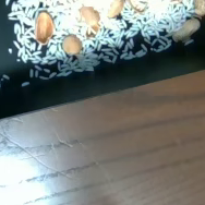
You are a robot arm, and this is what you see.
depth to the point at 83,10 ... 24.1 centimetres.
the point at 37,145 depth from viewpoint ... 26.3 centimetres.
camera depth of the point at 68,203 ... 27.9 centimetres.
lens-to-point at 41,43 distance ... 24.2 centimetres.
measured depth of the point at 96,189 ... 28.1 centimetres.
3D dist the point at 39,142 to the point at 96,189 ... 5.9 centimetres.
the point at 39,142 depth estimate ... 26.3 centimetres.
